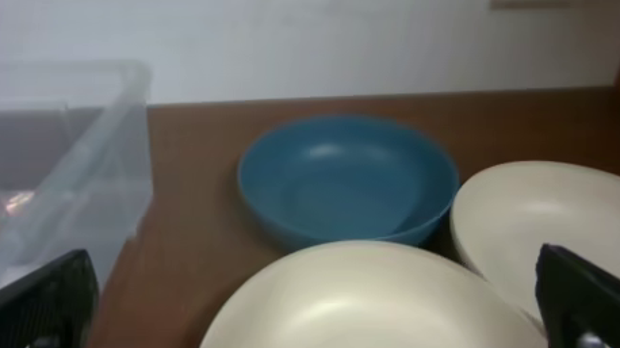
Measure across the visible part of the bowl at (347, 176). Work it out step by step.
True size: about 19.5 cm
Edges: (238, 184), (456, 177)
Size in the image = sqrt((456 - 238)^2 + (184 - 177)^2) = 218 px
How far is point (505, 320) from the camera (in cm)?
27.2
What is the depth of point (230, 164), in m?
0.50
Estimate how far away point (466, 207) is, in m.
0.37
